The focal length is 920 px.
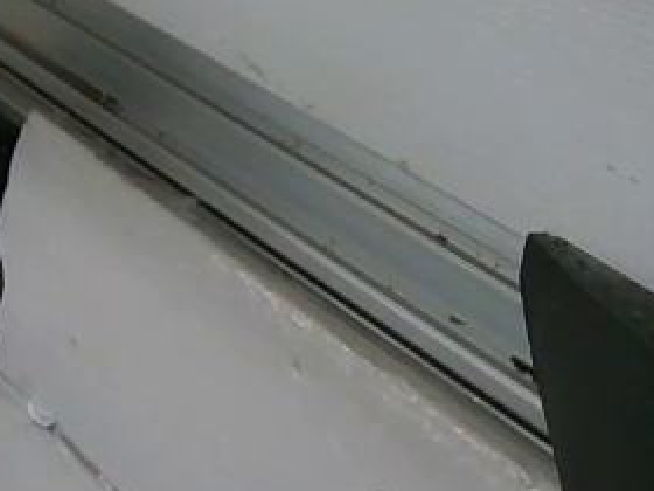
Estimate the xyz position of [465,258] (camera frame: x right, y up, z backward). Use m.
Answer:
(0.046, -0.004, -0.308)

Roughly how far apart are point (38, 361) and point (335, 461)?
0.603 feet

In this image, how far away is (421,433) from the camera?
32.4 cm

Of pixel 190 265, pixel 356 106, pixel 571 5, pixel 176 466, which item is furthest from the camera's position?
pixel 176 466

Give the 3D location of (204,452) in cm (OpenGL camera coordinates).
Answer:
(-5.2, -8.5, -39.4)

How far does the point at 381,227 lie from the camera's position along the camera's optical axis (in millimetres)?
327

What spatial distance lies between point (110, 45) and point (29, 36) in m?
0.066

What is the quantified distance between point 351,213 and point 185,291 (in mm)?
87

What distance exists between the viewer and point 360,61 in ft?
1.037

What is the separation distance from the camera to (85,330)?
42.9 cm

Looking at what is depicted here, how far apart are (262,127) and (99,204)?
9.7cm

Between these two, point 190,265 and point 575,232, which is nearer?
point 575,232

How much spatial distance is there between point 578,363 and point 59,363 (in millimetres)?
364

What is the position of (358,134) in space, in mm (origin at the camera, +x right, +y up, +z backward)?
(11, 39, -323)

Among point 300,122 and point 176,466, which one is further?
point 176,466

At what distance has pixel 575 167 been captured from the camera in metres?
0.277

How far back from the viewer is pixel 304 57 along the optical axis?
330 millimetres

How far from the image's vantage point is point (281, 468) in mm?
367

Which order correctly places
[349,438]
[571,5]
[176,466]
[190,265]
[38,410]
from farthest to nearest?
[38,410]
[176,466]
[190,265]
[349,438]
[571,5]

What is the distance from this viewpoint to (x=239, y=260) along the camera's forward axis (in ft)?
1.193

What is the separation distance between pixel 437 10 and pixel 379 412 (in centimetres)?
14.1

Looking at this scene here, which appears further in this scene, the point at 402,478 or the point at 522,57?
the point at 402,478

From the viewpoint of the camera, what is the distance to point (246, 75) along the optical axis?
1.145 feet
